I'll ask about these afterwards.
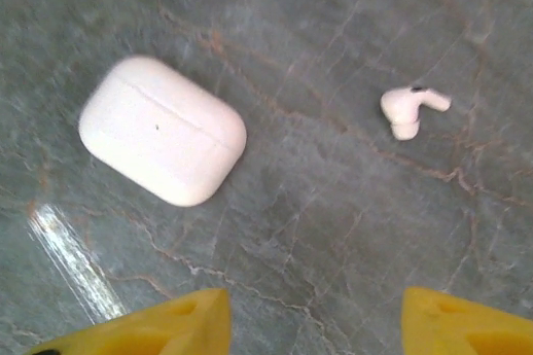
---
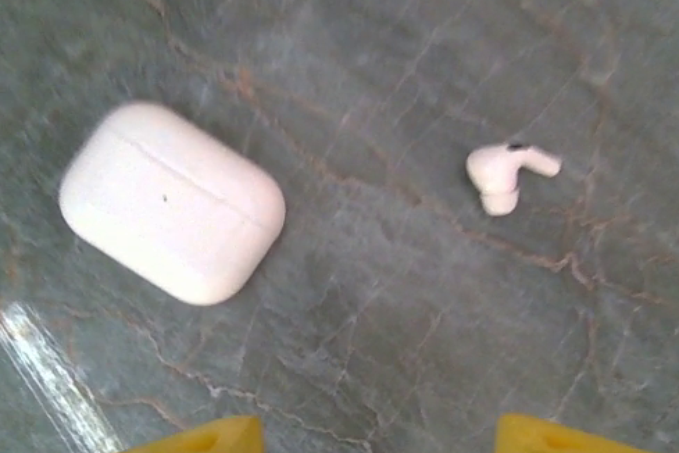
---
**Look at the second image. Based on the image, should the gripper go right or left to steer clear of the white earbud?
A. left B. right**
A

